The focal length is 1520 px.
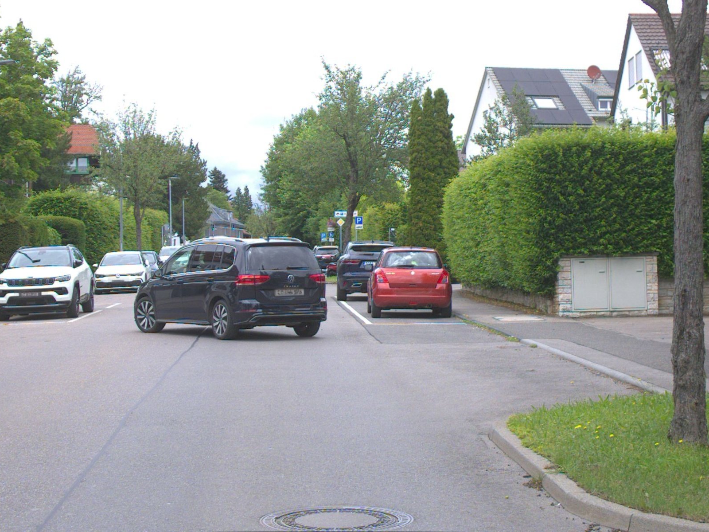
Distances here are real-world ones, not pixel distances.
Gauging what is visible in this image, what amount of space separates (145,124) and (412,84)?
11251mm

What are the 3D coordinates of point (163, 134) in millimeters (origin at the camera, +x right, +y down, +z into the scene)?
(-8115, -5546, 64376)

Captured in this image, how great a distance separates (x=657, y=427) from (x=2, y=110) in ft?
141

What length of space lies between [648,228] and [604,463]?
21.7m

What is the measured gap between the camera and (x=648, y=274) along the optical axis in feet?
101

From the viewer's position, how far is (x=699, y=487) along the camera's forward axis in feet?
28.6

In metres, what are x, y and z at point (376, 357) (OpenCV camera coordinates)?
(0.30, 1.24, 20.58)

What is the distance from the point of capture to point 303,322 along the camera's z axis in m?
24.2

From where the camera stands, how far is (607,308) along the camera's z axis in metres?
30.9

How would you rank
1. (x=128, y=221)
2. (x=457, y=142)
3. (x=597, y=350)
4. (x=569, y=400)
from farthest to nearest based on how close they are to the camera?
(x=128, y=221) > (x=457, y=142) > (x=597, y=350) > (x=569, y=400)

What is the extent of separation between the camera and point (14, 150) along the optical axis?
53804mm

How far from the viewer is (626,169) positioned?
3075 cm

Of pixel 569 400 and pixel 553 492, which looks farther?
pixel 569 400

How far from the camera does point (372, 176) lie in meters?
64.6

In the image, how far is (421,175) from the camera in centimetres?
6458

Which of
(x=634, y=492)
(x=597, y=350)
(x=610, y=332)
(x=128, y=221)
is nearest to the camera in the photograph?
(x=634, y=492)

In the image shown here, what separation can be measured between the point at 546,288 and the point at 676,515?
23.7 m

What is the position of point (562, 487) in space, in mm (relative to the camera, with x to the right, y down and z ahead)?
(1240, 1309, 9092)

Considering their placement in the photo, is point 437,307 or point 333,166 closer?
point 437,307

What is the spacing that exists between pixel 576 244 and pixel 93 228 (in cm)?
3845

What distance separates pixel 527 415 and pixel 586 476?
4347 mm

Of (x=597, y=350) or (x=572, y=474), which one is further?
(x=597, y=350)

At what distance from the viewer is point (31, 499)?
932 cm
